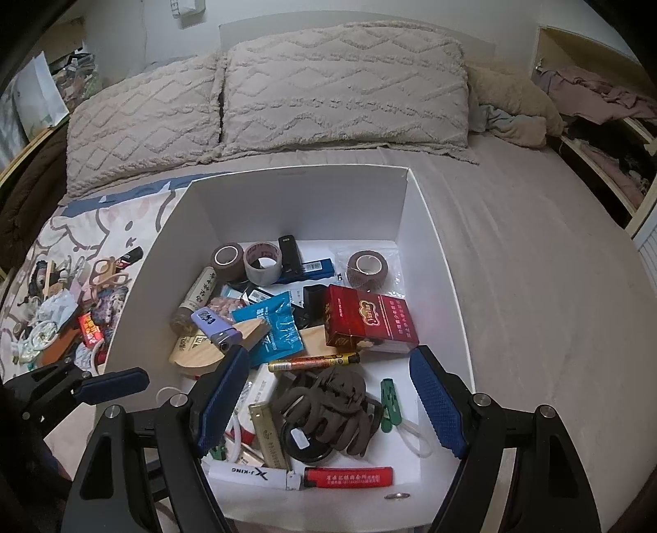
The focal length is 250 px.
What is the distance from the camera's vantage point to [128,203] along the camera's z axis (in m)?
0.395

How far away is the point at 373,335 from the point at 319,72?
0.617 metres

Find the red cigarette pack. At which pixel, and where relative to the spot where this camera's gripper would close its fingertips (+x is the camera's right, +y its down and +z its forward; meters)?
(369, 323), offset (0.033, 0.000, 0.091)

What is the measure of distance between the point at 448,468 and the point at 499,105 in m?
0.964

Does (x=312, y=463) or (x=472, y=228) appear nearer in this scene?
(x=312, y=463)

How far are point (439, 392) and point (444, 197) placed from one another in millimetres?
437

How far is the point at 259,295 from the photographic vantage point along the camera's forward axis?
26.1 cm

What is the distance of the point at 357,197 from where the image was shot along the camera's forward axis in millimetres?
283

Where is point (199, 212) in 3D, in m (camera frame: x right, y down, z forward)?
(-0.167, -0.088, 0.284)

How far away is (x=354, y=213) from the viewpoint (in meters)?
0.304

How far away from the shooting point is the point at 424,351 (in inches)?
4.07

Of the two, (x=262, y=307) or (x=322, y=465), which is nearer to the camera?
(x=322, y=465)

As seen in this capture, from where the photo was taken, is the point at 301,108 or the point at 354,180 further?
the point at 301,108

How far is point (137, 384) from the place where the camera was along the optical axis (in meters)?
0.125

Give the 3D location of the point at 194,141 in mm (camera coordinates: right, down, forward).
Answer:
(-359, -371, 519)

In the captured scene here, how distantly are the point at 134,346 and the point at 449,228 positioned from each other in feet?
1.451

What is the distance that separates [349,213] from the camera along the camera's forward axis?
0.304 metres

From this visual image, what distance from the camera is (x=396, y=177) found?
25.6 centimetres

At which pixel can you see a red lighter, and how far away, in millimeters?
(349, 477), 172 millimeters
